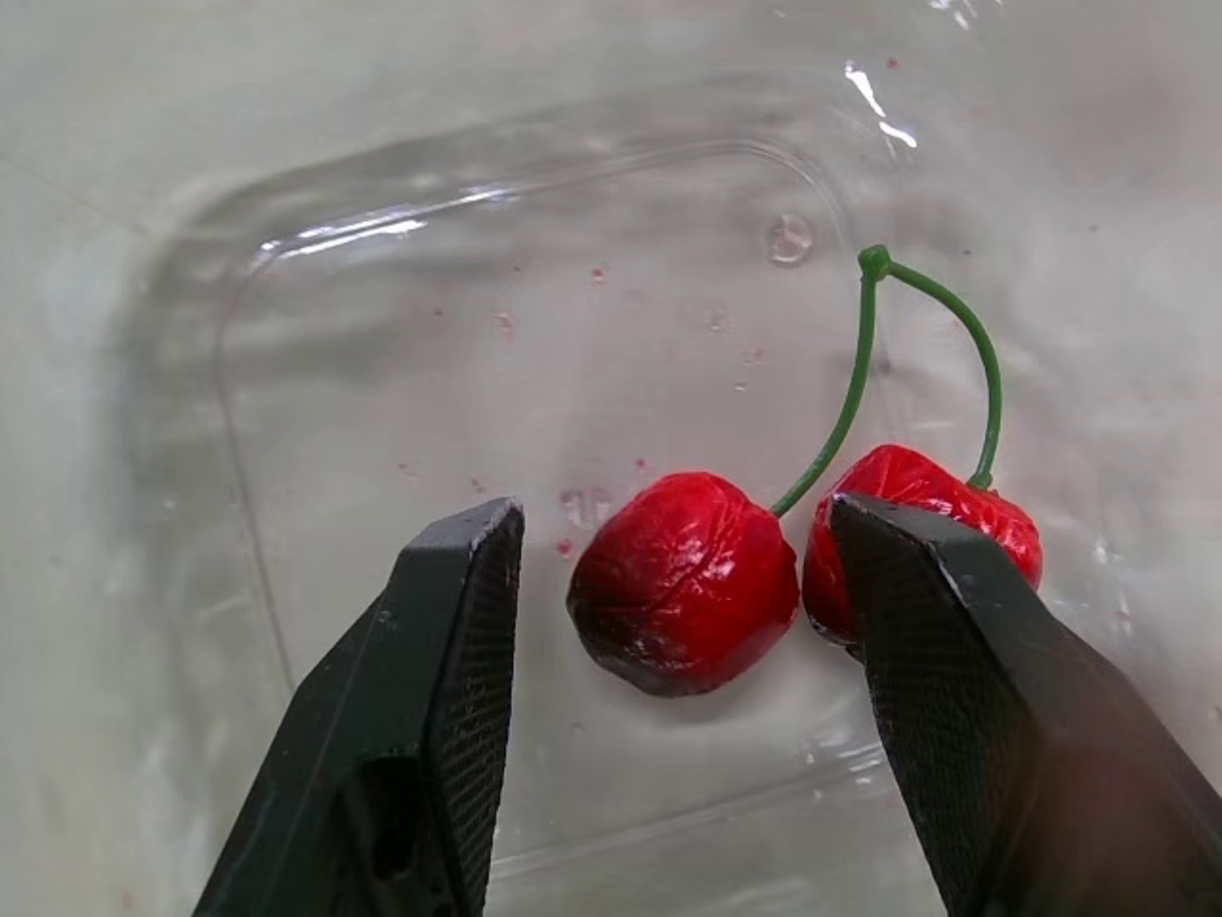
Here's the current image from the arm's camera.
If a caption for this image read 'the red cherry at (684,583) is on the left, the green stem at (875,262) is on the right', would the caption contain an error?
No
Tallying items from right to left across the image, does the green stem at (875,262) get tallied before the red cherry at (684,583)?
Yes
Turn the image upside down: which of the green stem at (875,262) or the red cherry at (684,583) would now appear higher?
The red cherry
